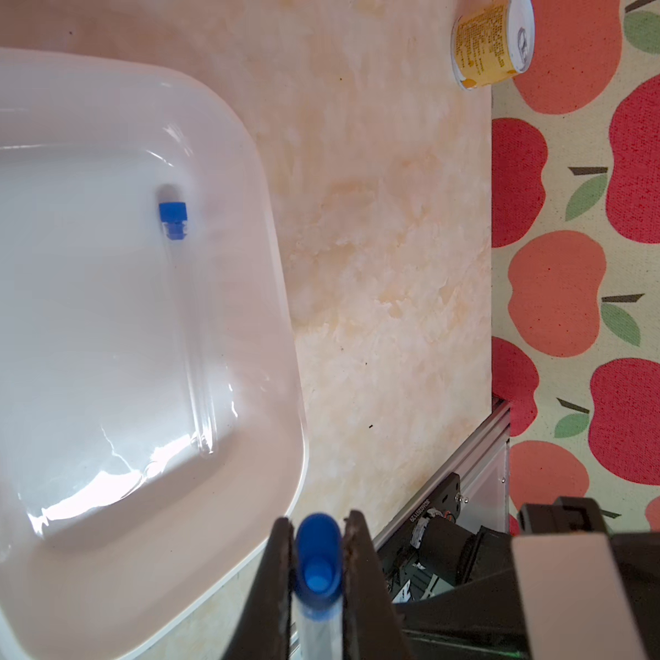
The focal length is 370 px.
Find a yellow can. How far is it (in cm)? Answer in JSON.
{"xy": [495, 33], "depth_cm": 39.1}
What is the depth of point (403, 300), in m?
0.415
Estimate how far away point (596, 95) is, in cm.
49.0
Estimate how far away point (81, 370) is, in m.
0.206
